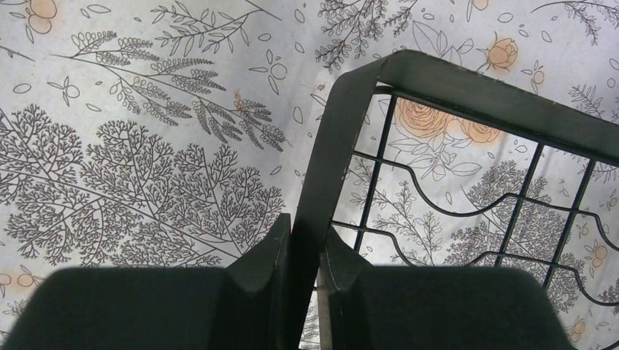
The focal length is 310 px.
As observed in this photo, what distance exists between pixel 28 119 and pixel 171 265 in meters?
0.096

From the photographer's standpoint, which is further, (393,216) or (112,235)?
(393,216)

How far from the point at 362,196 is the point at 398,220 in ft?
0.093

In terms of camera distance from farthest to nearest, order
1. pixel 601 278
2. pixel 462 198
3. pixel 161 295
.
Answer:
pixel 601 278 → pixel 462 198 → pixel 161 295

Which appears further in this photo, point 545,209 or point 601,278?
point 601,278

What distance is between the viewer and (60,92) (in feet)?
0.473

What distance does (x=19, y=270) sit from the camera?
0.506ft

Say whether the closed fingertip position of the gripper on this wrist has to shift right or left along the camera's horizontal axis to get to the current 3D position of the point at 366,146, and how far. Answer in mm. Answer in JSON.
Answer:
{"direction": "right", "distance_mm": 33}

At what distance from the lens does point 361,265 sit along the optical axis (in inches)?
3.33

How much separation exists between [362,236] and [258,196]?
0.215 ft

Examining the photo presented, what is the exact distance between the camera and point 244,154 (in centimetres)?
16.5

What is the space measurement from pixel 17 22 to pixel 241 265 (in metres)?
0.153

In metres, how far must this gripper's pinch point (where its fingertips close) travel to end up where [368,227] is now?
0.052

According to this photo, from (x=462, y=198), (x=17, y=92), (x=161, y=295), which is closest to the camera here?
(x=161, y=295)

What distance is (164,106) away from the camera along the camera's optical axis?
0.153 m

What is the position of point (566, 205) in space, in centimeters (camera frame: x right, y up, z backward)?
(17.3, -1.9, -21.0)

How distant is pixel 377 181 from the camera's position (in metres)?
0.181

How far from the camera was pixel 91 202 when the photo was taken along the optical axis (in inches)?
6.10

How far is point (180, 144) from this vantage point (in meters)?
0.158

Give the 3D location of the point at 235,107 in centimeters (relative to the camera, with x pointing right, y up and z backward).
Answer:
(-3.9, 3.6, -16.0)

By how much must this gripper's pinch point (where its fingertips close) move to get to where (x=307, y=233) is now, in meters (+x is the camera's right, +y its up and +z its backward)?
(0.001, -0.003, 0.027)

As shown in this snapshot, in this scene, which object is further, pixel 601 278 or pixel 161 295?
pixel 601 278

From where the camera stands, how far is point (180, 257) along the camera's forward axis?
0.168 meters

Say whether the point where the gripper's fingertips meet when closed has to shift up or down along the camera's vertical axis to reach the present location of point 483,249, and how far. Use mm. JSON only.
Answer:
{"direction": "down", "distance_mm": 28}

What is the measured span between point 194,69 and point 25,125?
8.1cm

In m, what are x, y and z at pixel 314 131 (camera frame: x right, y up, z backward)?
(0.002, 0.025, -0.169)

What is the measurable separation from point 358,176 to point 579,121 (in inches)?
4.23
